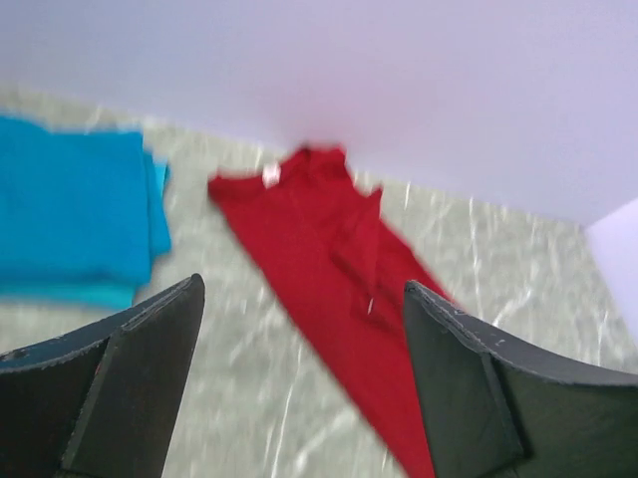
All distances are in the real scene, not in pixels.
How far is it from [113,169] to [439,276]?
0.489m

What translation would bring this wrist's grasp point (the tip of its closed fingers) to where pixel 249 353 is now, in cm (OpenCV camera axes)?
(-7.2, 11.0, 29.7)

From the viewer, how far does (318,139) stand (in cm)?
62.8

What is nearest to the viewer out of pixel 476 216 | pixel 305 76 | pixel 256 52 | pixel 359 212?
pixel 256 52

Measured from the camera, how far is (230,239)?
51.0 centimetres

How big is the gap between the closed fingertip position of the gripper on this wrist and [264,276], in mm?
357

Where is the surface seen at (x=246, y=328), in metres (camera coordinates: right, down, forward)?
(-0.083, 0.102, 0.459)

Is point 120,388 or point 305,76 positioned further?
point 305,76

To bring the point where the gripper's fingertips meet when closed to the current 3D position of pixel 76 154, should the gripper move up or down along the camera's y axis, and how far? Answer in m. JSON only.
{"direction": "up", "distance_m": 0.115}

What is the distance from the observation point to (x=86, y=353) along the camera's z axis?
0.077m

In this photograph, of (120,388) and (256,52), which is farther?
(256,52)

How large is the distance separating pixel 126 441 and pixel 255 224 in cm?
43.8

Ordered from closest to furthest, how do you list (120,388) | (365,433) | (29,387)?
(29,387), (120,388), (365,433)

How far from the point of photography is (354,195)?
0.630 metres

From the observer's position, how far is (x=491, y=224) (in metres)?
0.761

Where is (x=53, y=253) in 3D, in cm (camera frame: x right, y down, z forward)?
(-24.8, 1.1, 36.3)

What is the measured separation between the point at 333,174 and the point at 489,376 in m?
0.567

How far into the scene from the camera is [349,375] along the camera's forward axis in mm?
470

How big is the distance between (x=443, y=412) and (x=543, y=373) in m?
0.043

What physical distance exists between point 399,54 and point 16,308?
524 mm

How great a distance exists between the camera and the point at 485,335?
91 millimetres

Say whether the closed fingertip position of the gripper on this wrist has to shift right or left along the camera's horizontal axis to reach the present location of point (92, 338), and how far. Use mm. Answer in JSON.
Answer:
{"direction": "left", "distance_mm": 45}

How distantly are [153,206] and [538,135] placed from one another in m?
0.613

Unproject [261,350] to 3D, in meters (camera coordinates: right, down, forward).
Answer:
(-0.065, 0.126, 0.453)

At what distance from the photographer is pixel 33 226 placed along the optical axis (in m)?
0.369

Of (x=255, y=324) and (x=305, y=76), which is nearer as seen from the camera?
(x=255, y=324)

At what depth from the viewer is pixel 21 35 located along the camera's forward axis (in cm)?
45.8
